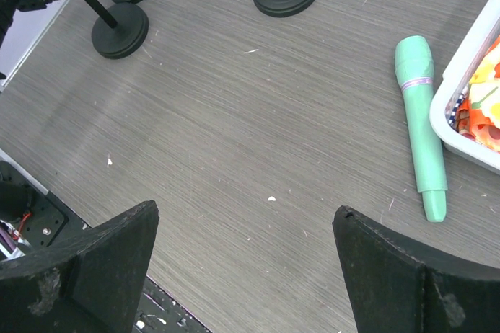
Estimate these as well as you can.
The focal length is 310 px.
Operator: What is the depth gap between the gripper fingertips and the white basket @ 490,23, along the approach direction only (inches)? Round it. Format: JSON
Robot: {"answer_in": 9}
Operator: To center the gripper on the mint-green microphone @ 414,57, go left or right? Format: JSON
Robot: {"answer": "right"}
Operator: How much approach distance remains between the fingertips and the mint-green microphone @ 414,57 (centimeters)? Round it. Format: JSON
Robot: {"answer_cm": 28}
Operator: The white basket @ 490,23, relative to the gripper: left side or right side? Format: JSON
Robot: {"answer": "right"}
